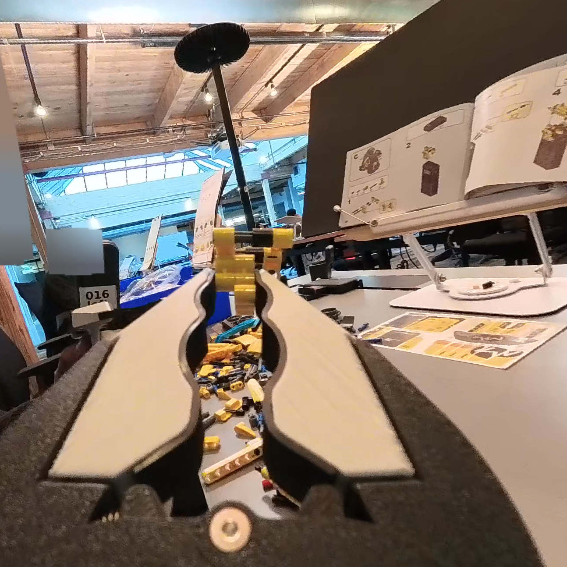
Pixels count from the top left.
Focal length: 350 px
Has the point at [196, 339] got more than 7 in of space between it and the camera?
No

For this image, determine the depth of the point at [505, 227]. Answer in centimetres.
213.6

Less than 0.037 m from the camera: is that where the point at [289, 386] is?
No

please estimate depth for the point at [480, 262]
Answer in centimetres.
329.4

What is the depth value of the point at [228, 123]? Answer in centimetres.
198.1

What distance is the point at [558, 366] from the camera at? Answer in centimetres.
32.0

